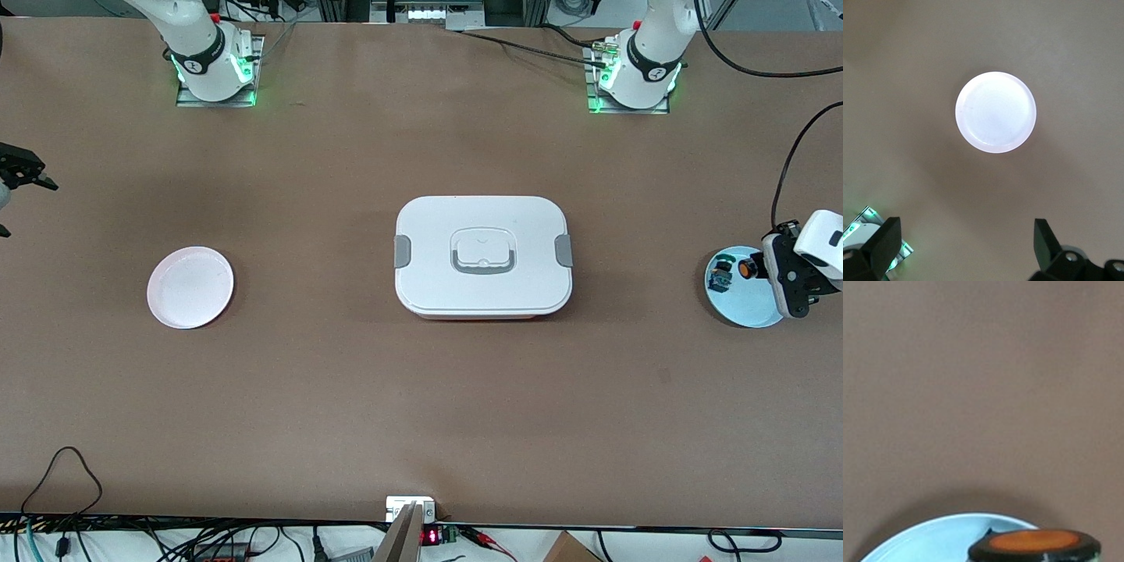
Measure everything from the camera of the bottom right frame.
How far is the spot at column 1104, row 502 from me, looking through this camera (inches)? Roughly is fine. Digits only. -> 15
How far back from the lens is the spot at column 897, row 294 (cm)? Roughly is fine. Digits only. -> 35
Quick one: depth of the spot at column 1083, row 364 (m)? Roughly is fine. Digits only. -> 0.37
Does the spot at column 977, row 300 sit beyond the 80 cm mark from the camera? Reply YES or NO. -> NO
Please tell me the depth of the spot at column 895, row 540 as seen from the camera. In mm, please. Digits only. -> 355
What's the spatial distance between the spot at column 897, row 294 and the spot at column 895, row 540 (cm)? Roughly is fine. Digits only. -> 15
